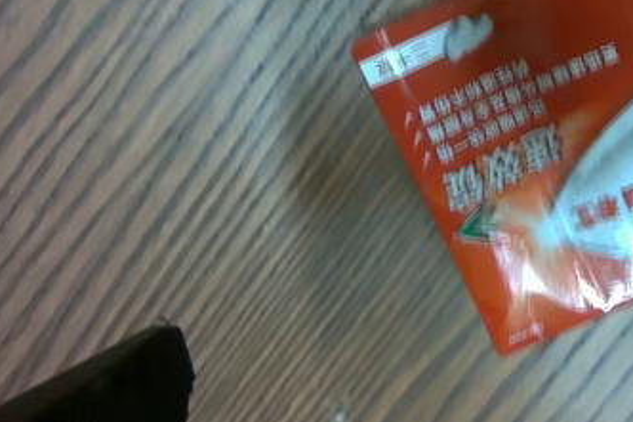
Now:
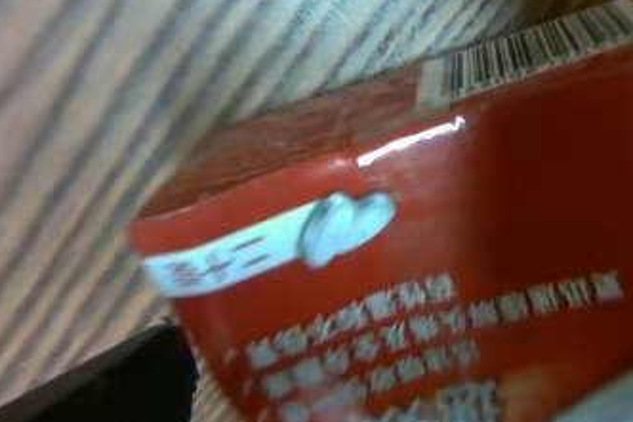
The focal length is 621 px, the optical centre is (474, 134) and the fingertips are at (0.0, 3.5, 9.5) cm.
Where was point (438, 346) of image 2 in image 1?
[521, 105]
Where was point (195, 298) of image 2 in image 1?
[389, 83]
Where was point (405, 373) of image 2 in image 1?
[503, 124]
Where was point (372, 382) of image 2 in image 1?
[486, 131]
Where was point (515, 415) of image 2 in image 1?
[568, 147]
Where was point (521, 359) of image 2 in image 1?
[567, 108]
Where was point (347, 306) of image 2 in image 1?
[470, 83]
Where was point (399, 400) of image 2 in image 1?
[501, 143]
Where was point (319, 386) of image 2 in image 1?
[458, 134]
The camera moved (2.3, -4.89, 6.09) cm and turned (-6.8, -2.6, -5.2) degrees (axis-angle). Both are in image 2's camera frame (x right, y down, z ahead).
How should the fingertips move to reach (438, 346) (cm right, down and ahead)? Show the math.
In image 1: (521, 105)
Lens distortion: small
Without the rotation = (521, 105) rotated by (6.8, 2.6, 5.2) degrees = (556, 36)
Shift in y = 36 - 346 = -310 px
Pixels from centre = 36 - 134 = -98 px
Depth = (focal length · move down - pixels from centre · move ahead) / shift = (621 · (-4.89) - (-98) · 6.09) / (-310) = (-3036.69 - (-596.82)) / (-310) = -2439.87 / (-310) = 7.9 cm
Right of the camera = (x - centre x) · depth / focal length = (438 - 474) · 7.9 / 621 = -0.5 cm
Down from the camera = (y - centre y) · depth / focal length = (346 - 134) · 7.9 / 621 = 2.7 cm
Offset = (right, down, depth) - fingertips = (-0.5, 2.7, 7.9) - (0.0, 3.5, 9.5) = (-0.5, -0.8, -1.6) cm
Would closing now pinch that exact spot? maybe
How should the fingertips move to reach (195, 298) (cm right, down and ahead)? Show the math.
In image 1: (389, 83)
Lens distortion: small
Without the rotation = (389, 83) rotated by (6.8, 2.6, 5.2) degrees = (425, 2)
Shift in y = 2 - 298 = -296 px
Pixels from centre = 2 - 134 = -132 px
Depth = (focal length · move down - pixels from centre · move ahead) / shift = (621 · (-4.89) - (-132) · 6.09) / (-296) = (-3036.69 - (-803.88)) / (-296) = -2232.81 / (-296) = 7.5 cm
Right of the camera = (x - centre x) · depth / focal length = (195 - 474) · 7.5 / 621 = -3.4 cm
Down from the camera = (y - centre y) · depth / focal length = (298 - 134) · 7.5 / 621 = 2.0 cm
Offset = (right, down, depth) - fingertips = (-3.4, 2.0, 7.5) - (0.0, 3.5, 9.5) = (-3.4, -1.5, -2.0) cm
Would closing now pinch that exact spot? no
